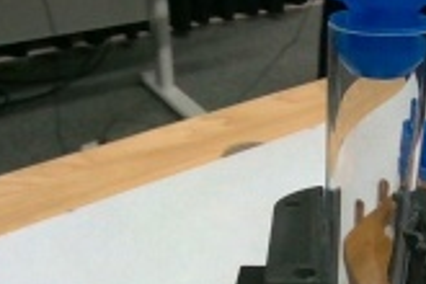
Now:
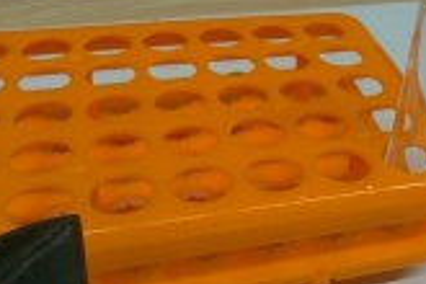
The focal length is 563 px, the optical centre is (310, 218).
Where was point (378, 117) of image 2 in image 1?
out of view
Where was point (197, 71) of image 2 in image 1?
out of view
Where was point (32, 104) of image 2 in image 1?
out of view
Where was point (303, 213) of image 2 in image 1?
out of view
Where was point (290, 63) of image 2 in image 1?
out of view
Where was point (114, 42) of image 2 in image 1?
out of view
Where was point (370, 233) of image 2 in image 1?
out of view
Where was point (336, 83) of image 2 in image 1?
out of view
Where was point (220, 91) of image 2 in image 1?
out of view
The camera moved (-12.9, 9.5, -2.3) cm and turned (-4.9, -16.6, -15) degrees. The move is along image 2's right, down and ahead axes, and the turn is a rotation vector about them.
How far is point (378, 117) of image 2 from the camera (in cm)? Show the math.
Match in image 1: out of view, so can't triangulate
Depth by eye ≈ 20.7 cm
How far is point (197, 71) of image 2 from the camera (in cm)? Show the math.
Match in image 1: out of view, so can't triangulate
Depth by eye ≈ 21.4 cm
